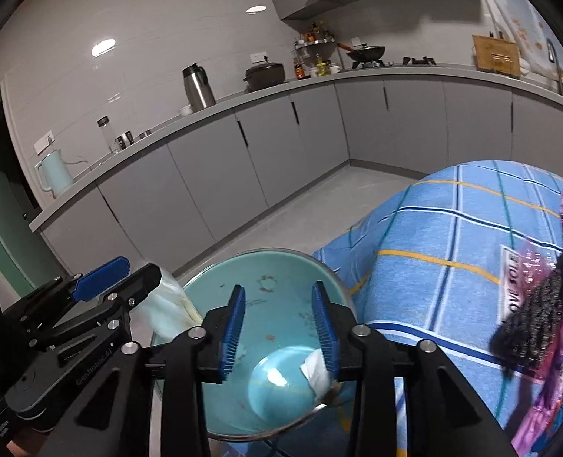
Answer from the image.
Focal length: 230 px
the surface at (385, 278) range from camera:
7 in
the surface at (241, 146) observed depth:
46 in
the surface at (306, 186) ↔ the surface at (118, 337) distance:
62 in
